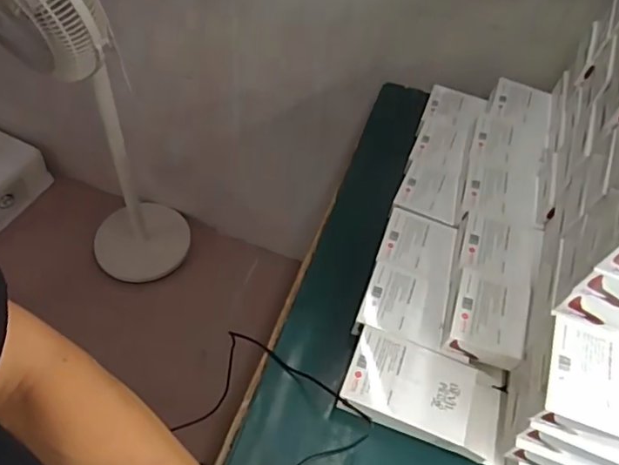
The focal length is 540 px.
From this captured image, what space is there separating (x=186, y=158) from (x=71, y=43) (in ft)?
2.405

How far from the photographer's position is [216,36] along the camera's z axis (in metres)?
1.271

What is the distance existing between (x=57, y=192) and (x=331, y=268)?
1222mm

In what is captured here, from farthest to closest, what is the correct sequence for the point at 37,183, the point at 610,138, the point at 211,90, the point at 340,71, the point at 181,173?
1. the point at 37,183
2. the point at 181,173
3. the point at 211,90
4. the point at 340,71
5. the point at 610,138

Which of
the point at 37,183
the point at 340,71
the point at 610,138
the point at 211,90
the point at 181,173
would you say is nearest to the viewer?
the point at 610,138

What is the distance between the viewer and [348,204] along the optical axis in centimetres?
92.8

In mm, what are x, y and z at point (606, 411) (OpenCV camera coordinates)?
(255, 154, 499)

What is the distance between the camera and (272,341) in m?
0.695

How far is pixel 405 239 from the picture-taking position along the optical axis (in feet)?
2.453

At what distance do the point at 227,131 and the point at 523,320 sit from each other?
96.7cm

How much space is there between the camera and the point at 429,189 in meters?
0.805

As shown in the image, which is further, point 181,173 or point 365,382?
point 181,173

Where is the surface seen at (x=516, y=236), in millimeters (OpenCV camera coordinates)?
(265, 5, 732)

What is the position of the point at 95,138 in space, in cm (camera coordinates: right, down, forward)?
(-64.3, -28.1, 157.3)

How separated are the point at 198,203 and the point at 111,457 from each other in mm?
1246

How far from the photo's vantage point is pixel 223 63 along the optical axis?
129.9cm

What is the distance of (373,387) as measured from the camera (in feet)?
2.022

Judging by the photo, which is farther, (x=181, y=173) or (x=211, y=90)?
(x=181, y=173)

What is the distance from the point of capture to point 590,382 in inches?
20.25

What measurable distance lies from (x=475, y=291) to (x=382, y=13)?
69.8cm

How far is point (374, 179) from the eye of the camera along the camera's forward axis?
0.928m

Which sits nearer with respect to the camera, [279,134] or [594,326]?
[594,326]

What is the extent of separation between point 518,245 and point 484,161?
14.8cm
